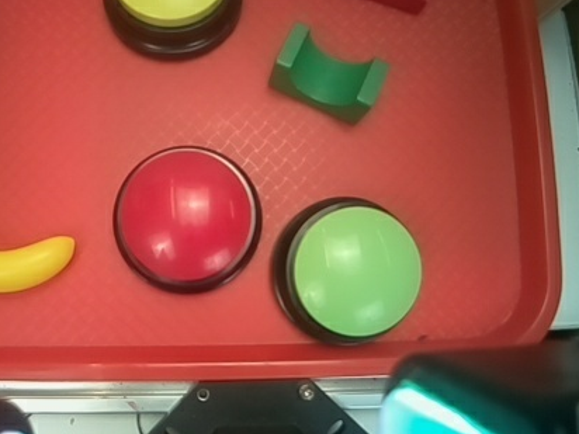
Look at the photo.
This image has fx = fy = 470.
### What's the z-distance of the red tray at (44, 86) from the camera?
It's about 27.2 cm away.

### Please determine how far apart the red tray at (44, 86) and the point at (440, 62) are.
25.3 cm

### distance from camera to the point at (18, 261)?
Close to 23.6 cm.

